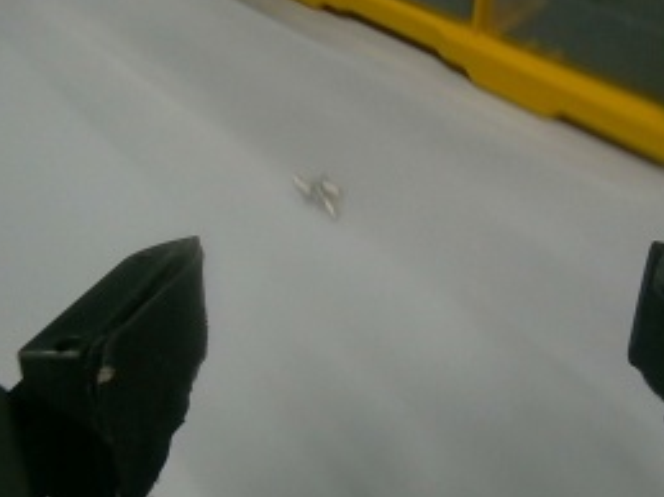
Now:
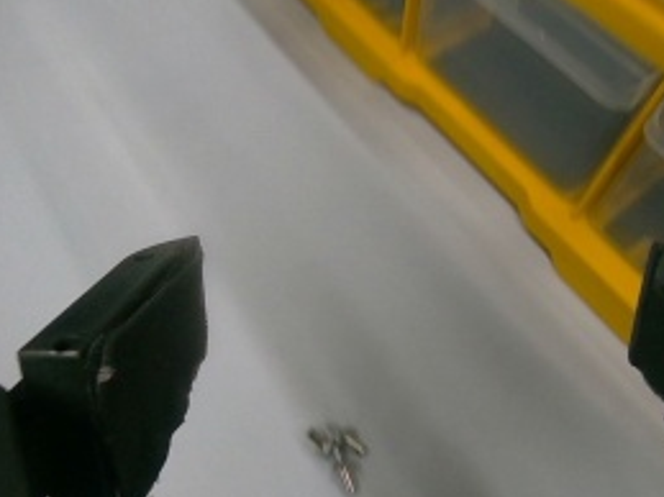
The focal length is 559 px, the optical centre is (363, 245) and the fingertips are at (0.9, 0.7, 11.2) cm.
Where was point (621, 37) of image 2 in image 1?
out of view
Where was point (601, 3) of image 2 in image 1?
out of view
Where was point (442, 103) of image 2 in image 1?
out of view
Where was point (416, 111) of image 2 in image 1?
[352, 18]
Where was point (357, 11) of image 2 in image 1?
out of view
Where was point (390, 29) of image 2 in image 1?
out of view
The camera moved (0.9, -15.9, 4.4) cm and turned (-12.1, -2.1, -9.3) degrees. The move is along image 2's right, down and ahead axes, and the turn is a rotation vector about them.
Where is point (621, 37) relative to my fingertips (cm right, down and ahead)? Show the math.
Match in image 1: out of view, so can't triangulate
Depth ≈ 17.5 cm
Right of the camera ≈ 8.2 cm
Down from the camera ≈ -6.6 cm
From the fingertips = (right, down, depth) - fingertips = (8.2, -6.6, 17.5) - (0.9, 0.7, 11.2) = (7.3, -7.3, 6.3) cm
If I closed now, would that point be between the fingertips? no
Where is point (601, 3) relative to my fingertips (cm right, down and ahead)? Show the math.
Match in image 1: out of view, so can't triangulate
Depth ≈ 17.6 cm
Right of the camera = (x - centre x) × depth / focal length = (601 - 363) × 17.6 / 559 = 7.5 cm
Down from the camera = (y - centre y) × depth / focal length = (3 - 245) × 17.6 / 559 = -7.6 cm
From the fingertips = (right, down, depth) - fingertips = (7.5, -7.6, 17.6) - (0.9, 0.7, 11.2) = (6.6, -8.3, 6.4) cm
If I closed now, would that point be between the fingertips? no
